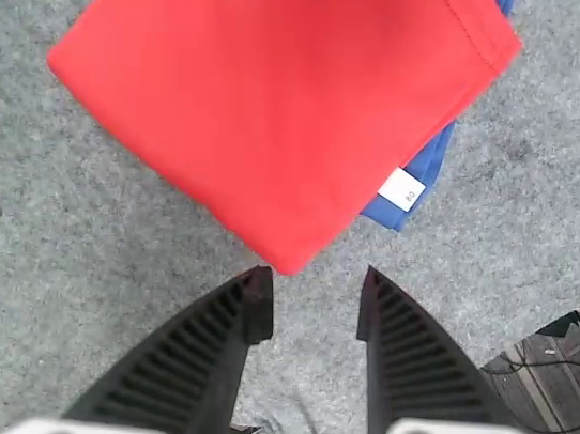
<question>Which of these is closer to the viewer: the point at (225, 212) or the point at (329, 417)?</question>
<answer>Going with the point at (225, 212).</answer>
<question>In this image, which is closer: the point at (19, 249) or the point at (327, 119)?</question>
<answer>The point at (327, 119) is in front.</answer>
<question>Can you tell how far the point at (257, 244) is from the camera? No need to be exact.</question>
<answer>230 millimeters or so.</answer>
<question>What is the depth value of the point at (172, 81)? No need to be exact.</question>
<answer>The depth is 210 millimeters.</answer>
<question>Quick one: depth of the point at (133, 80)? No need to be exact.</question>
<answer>Close to 211 millimeters.</answer>
